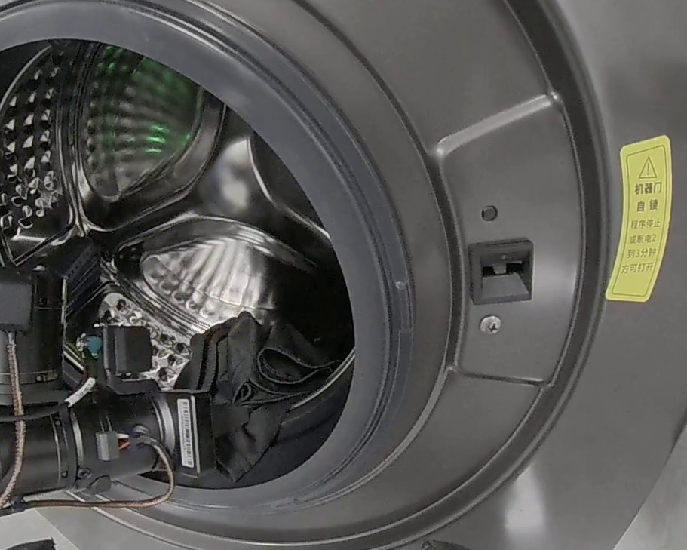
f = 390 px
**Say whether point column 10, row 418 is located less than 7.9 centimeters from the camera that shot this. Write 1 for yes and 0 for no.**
0

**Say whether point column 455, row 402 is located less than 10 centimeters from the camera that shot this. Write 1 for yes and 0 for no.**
0

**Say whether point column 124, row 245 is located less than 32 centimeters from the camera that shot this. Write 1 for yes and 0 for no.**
0

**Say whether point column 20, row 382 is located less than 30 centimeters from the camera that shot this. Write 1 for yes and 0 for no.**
1

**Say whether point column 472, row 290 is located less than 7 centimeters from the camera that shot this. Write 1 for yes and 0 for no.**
0

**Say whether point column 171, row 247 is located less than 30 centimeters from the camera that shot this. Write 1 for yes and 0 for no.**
0

